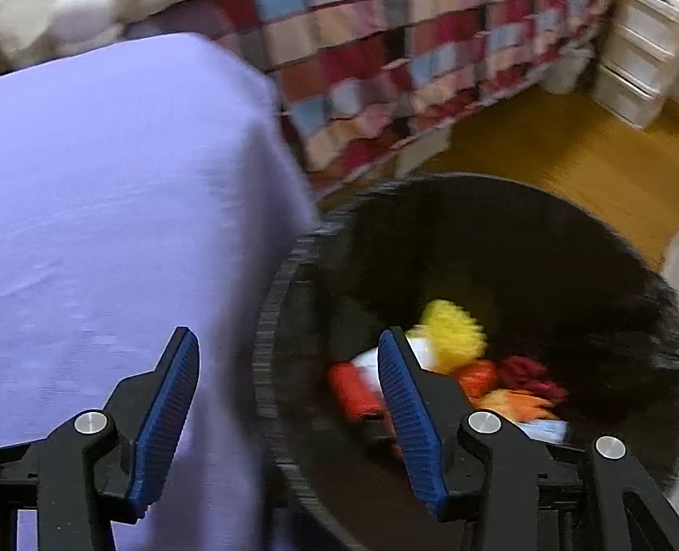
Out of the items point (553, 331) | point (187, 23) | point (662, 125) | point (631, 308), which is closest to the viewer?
point (631, 308)

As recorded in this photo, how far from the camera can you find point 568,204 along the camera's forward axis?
0.941 ft

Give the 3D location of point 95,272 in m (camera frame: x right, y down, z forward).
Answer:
(-0.093, 0.001, 0.152)

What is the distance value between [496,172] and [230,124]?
107.7cm

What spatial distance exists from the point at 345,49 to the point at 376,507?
0.54 metres

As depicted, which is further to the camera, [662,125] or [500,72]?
[662,125]

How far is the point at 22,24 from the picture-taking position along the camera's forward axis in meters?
0.33

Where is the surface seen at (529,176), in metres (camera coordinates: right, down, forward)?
(0.548, -0.267, 1.160)

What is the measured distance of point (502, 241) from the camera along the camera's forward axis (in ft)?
1.04

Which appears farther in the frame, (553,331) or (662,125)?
(662,125)

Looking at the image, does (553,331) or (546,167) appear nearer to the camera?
(553,331)

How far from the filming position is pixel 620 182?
46.27 inches

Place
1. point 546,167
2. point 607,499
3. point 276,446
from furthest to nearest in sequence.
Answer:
1. point 546,167
2. point 276,446
3. point 607,499

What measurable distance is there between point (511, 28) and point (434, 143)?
1.284ft

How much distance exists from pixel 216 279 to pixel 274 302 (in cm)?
7.2

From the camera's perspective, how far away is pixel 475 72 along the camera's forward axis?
0.81 meters

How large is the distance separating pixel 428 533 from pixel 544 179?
3.839ft

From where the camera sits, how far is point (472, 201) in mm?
306

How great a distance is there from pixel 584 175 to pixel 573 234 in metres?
1.10

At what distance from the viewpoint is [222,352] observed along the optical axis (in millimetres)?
153

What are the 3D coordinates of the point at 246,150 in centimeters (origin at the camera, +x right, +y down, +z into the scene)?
(-4.9, -6.6, 22.5)

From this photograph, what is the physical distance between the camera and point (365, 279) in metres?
0.31

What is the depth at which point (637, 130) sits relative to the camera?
4.439 ft
